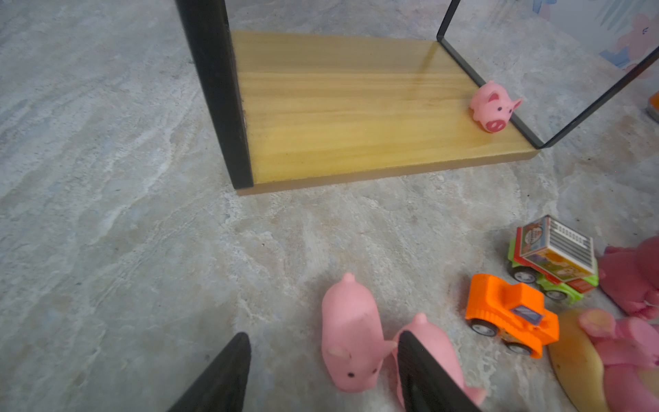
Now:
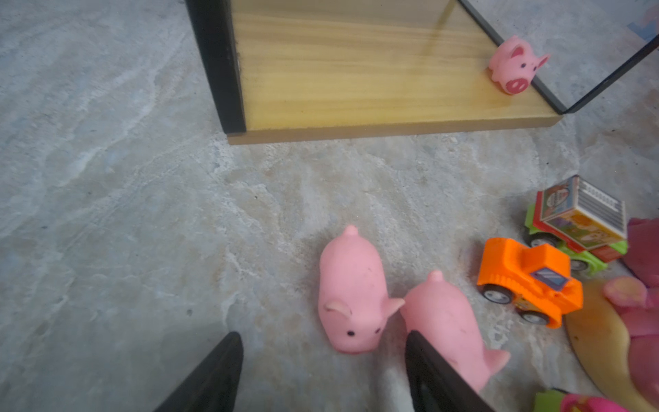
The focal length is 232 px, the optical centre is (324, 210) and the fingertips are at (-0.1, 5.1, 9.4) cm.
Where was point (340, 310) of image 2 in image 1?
[340, 354]
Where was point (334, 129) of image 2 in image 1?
[331, 177]
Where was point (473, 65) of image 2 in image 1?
[456, 105]
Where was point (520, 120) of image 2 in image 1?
[500, 156]
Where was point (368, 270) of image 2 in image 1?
[365, 314]
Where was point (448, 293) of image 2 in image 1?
[431, 335]
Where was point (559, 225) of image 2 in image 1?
[537, 261]
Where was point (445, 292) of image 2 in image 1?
[429, 334]
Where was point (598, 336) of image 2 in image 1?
[576, 365]
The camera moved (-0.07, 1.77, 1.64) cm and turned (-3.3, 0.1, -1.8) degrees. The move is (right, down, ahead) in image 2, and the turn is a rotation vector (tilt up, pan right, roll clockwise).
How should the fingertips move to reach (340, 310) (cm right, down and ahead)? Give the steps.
Match in image 1: (340, 354)
Lens distortion: small, but non-square pixels can throw off triangulation
Depth by eye ≈ 8.8 cm
Right of the camera ≈ 0.6 cm
Down from the camera ≈ 3.6 cm
Offset = (right, down, depth) - fingertips = (0.6, 3.6, 8.8) - (-0.1, 5.1, 9.4) = (0.7, -1.5, -0.6) cm
Would the fingertips close on that exact spot? maybe
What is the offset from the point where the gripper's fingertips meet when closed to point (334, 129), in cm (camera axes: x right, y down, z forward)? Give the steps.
Match in image 1: (331, 177)
Lens distortion: small, but non-square pixels can throw off triangulation
Depth by eye ≈ 15.7 cm
Right of the camera ≈ 0.7 cm
Down from the camera ≈ -5.1 cm
Offset = (right, down, depth) - fingertips = (0.7, -5.1, 15.7) - (-0.1, 5.1, 9.4) = (0.8, -10.2, 6.3) cm
Would the fingertips close on that exact spot? no
